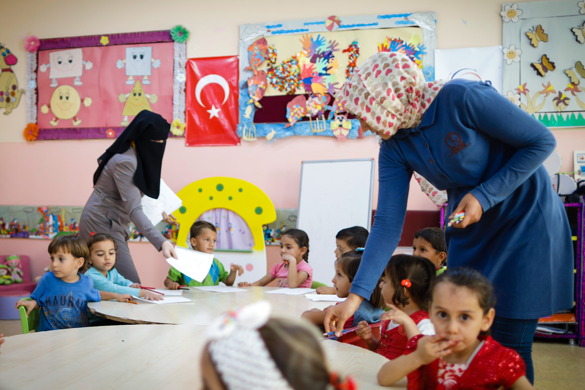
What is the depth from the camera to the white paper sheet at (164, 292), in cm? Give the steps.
Opposite edges: (149, 290), (182, 291)
True size parallel to the image plane ≈ 17.1 cm
Apparent size = √((182 − 149)² + (291 − 290)²) = 33 px
Focal length ≈ 420 px
Depth = focal length × true size ÷ apparent size = 420 × 17.1 ÷ 33 = 217.6 cm
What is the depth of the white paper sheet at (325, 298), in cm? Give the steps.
Opposite edges: (306, 297), (346, 297)
True size parallel to the image plane ≈ 19.7 cm
Apparent size = 346 − 306 = 40 px
Depth = focal length × true size ÷ apparent size = 420 × 19.7 ÷ 40 = 206.8 cm
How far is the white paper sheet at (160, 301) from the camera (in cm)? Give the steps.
Opposite edges: (134, 298), (189, 299)
True size parallel to the image plane ≈ 25.9 cm
Apparent size = √((189 − 134)² + (299 − 298)²) = 55 px
Depth = focal length × true size ÷ apparent size = 420 × 25.9 ÷ 55 = 197.8 cm
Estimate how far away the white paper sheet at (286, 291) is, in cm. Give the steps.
Opposite edges: (265, 291), (314, 291)
True size parallel to the image plane ≈ 27.2 cm
Apparent size = 314 − 265 = 49 px
Depth = focal length × true size ÷ apparent size = 420 × 27.2 ÷ 49 = 233.1 cm
